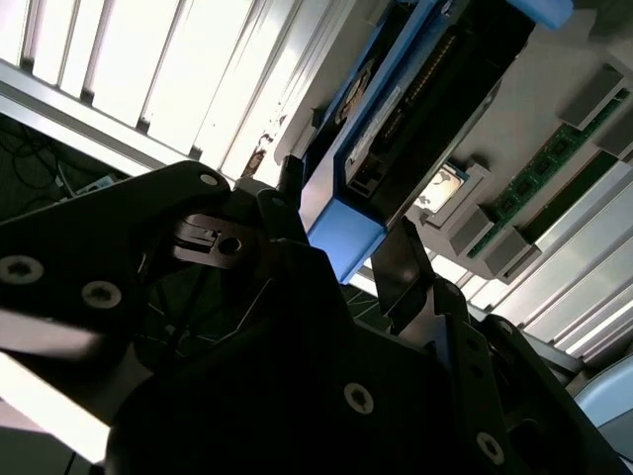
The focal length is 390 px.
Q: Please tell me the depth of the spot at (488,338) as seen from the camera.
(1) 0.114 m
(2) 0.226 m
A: (1)
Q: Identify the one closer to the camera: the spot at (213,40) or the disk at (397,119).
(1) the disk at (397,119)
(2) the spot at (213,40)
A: (1)
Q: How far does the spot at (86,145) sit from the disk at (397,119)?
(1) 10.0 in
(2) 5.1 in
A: (1)
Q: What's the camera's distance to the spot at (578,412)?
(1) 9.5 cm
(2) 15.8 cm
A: (1)
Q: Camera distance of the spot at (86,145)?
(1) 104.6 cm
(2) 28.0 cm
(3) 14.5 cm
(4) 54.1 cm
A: (2)
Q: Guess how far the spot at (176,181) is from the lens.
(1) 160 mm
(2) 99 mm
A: (2)
